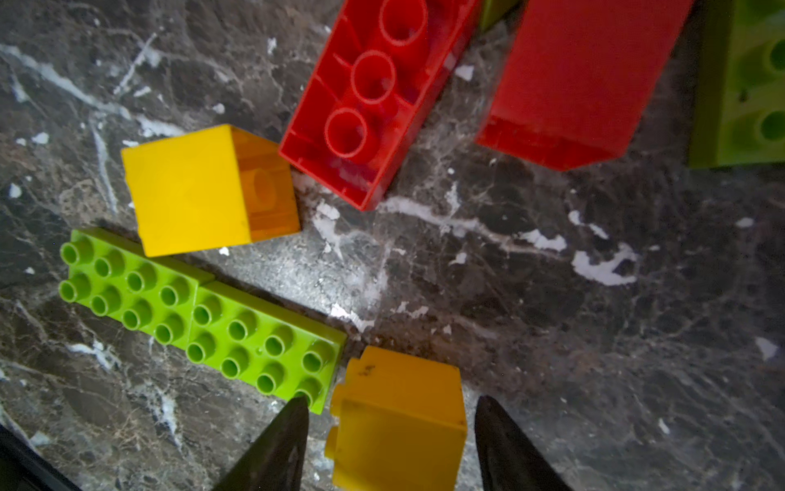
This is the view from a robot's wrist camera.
Closer to the jaws, the long green lego at x=199, y=314 or is it the small yellow lego at x=399, y=420? small yellow lego
